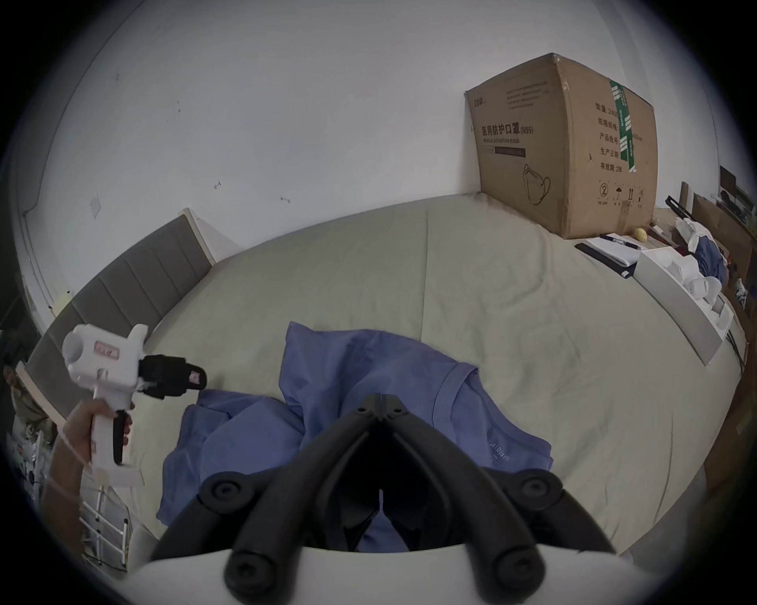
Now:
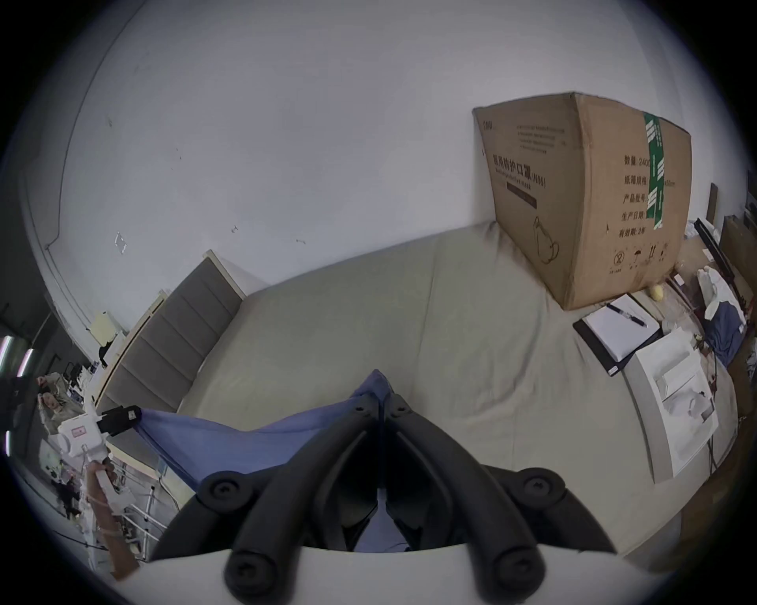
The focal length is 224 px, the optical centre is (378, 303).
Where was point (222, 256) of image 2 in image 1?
[199, 215]
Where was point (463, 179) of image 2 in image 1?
[452, 150]
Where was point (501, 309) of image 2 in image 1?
[503, 235]
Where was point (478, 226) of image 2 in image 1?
[465, 194]
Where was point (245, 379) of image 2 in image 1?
[206, 322]
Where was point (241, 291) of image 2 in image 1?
[211, 256]
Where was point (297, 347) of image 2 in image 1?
[275, 283]
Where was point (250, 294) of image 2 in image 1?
[221, 260]
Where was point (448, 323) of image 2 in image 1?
[452, 244]
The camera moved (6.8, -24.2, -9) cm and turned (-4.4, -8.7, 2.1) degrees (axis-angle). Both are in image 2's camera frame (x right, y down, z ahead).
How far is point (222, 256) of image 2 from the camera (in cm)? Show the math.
In image 1: (199, 215)
Lens distortion: too large to triangulate
Estimated depth ≈ 111.9 cm
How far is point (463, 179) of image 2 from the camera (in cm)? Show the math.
In image 1: (452, 150)
Lens distortion: too large to triangulate
Estimated depth ≈ 79.7 cm
